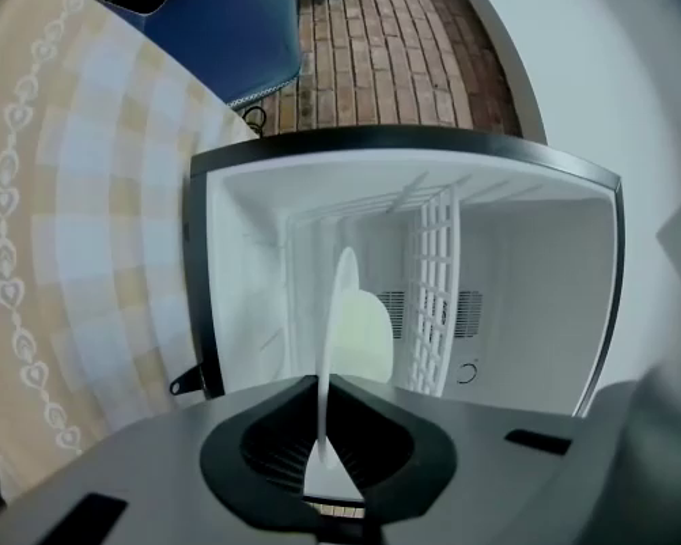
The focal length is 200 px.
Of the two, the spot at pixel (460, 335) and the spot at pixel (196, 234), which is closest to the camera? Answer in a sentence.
That's the spot at pixel (196, 234).
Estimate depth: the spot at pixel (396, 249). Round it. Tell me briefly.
Somewhere near 35 cm.
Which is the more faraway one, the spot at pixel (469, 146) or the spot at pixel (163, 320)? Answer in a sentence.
The spot at pixel (163, 320) is further away.
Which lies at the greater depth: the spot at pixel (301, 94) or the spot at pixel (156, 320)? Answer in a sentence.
I'd go with the spot at pixel (301, 94).
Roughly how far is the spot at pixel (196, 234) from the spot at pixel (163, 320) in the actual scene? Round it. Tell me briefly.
approx 9 cm
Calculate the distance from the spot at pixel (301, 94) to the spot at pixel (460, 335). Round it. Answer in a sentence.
It comes to 76 cm.
